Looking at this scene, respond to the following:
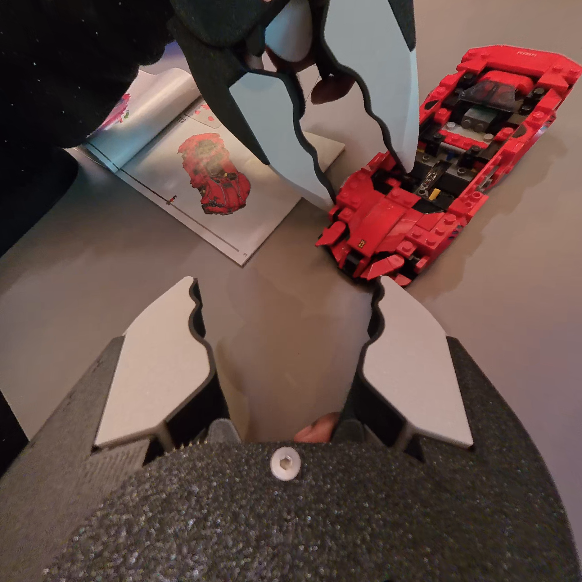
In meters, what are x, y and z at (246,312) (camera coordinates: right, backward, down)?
(-0.029, -0.163, 0.014)

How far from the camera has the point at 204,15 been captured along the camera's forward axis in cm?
10.7

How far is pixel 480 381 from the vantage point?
0.071m

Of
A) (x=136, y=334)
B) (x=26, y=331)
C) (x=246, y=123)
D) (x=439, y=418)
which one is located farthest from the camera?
(x=26, y=331)

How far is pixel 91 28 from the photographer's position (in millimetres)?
152

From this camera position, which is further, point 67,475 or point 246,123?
point 246,123

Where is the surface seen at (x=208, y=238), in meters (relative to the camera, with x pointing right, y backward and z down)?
(-0.064, -0.193, -0.040)

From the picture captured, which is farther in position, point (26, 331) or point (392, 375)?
point (26, 331)

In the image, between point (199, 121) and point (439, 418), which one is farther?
point (199, 121)

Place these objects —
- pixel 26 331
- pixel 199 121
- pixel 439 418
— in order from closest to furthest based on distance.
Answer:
pixel 439 418 → pixel 26 331 → pixel 199 121

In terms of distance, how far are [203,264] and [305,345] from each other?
0.320 ft

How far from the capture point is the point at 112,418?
61 millimetres

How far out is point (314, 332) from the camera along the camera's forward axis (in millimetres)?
148

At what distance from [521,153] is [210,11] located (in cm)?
17.4

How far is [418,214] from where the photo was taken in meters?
0.137

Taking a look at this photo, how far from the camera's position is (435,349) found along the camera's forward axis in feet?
0.268

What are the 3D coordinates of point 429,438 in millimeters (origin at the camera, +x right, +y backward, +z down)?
(32, -59, 35)

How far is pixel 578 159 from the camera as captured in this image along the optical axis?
15.3 cm

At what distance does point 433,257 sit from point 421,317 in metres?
0.057

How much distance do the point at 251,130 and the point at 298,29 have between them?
0.167ft

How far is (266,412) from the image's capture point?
0.137 meters

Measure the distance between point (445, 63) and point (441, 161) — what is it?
4.87 inches

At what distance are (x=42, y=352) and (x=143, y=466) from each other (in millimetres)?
204
